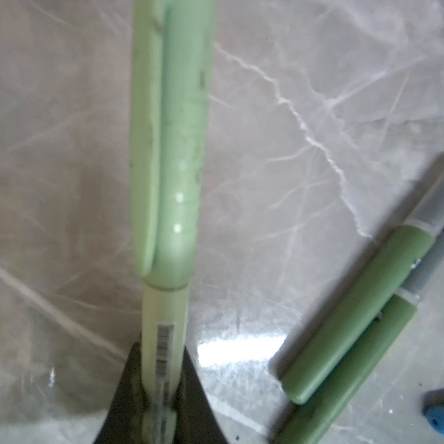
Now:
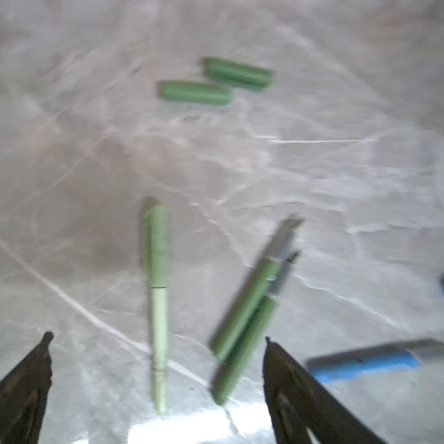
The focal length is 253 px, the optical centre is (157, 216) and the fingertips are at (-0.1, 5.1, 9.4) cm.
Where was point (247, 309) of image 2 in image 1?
[361, 318]
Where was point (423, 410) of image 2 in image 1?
out of view
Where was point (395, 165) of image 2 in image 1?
out of view
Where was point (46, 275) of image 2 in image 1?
out of view
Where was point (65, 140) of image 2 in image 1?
out of view
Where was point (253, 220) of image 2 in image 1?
[387, 148]
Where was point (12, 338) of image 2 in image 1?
out of view
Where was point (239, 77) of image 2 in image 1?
out of view
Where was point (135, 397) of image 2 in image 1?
out of view
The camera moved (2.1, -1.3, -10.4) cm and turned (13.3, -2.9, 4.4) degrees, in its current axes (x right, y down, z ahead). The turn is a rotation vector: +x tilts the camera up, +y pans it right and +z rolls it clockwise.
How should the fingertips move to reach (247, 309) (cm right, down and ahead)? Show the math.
Same point in image 1: (361, 318)
Lens distortion: small
Corrected for the turn = (361, 318) rotated by (-13.3, 2.9, -4.4) degrees = (423, 382)
Shift in x = 423 - 247 = 176 px
Pixels from centre = 423 - 157 = 266 px
Depth = (focal length * move right - pixels from centre * move ahead) / shift = (253 * 2.1 - 266 * (-10.4)) / 176 = (531.3 - (-2766.4)) / 176 = 3297.7 / 176 = 18.7 cm
Right of the camera ~ 6.7 cm
Down from the camera ~ 6.5 cm
Offset = (right, down, depth) - fingertips = (6.7, 6.5, 18.7) - (-0.1, 5.1, 9.4) = (6.8, 1.4, 9.3) cm
Would closing now pinch that exact spot? no
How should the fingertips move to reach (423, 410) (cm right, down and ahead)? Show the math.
Same point in image 1: out of view, so can't triangulate
Estimated depth ~ 19.5 cm
Right of the camera ~ 20.6 cm
Down from the camera ~ 14.0 cm
Offset = (right, down, depth) - fingertips = (20.6, 14.0, 19.5) - (-0.1, 5.1, 9.4) = (20.7, 8.9, 10.1) cm
Would closing now pinch that exact spot? no
